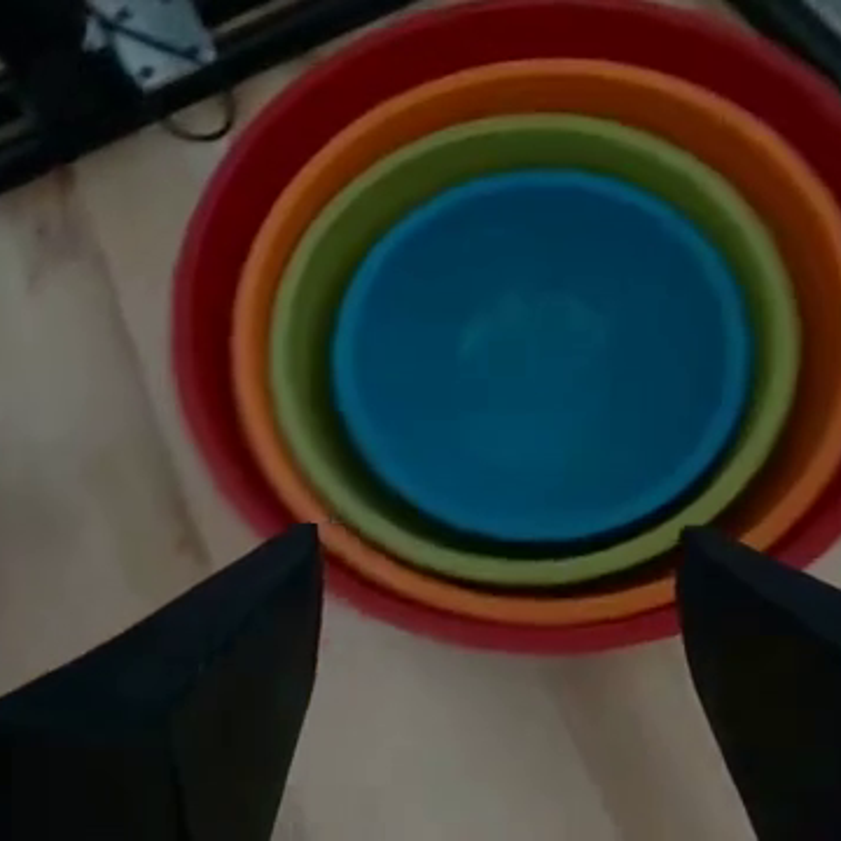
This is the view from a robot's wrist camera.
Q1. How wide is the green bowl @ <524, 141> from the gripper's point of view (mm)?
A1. 187 millimeters

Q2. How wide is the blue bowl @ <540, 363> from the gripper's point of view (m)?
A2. 0.155 meters

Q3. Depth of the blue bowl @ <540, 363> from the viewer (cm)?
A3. 31.4 centimeters

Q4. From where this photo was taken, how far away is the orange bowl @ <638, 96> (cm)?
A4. 29.6 centimeters

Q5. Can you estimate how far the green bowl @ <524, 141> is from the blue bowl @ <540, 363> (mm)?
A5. 92 millimeters

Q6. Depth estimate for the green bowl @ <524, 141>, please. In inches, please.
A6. 12.3 inches

